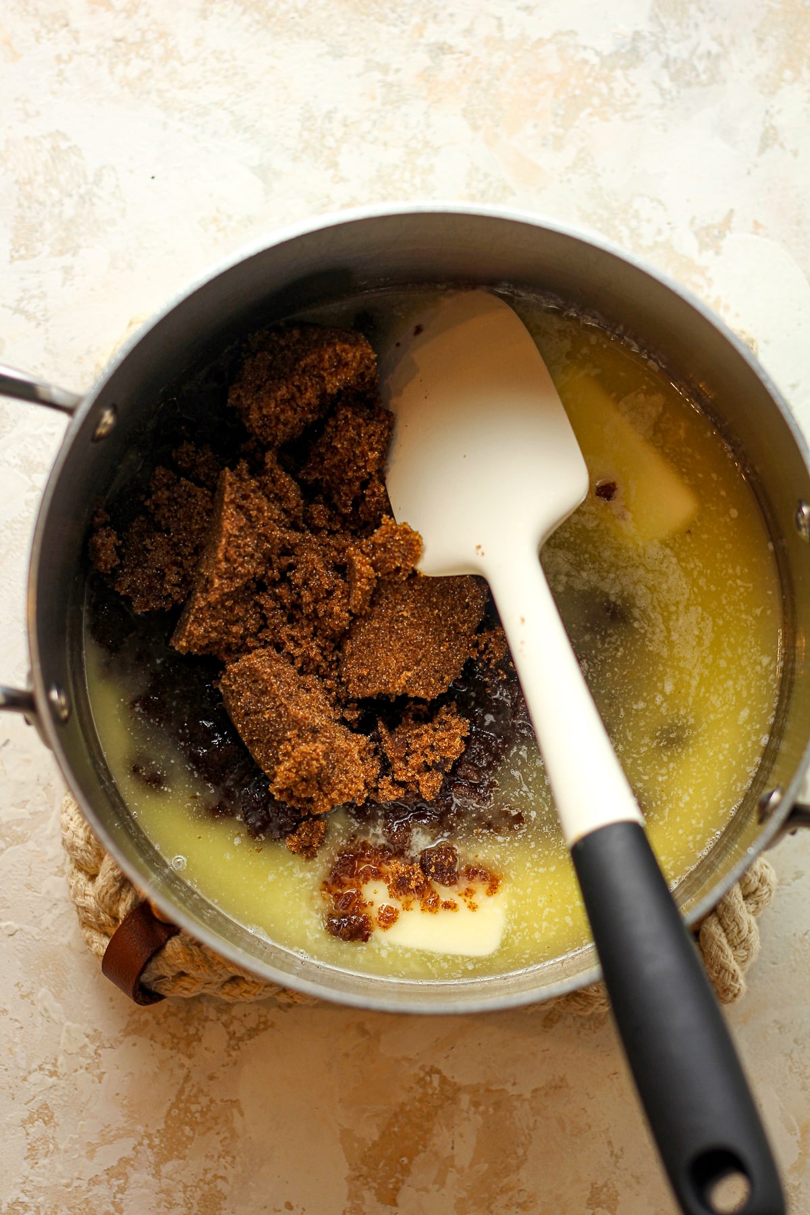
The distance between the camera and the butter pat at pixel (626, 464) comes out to 0.433 m.
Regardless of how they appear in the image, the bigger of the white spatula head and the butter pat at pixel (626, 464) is the white spatula head.
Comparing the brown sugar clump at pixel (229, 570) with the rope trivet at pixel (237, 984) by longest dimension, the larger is the rope trivet.
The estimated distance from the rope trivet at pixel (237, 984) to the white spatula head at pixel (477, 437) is 0.176 m.
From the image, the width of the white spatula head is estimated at 0.053 m.
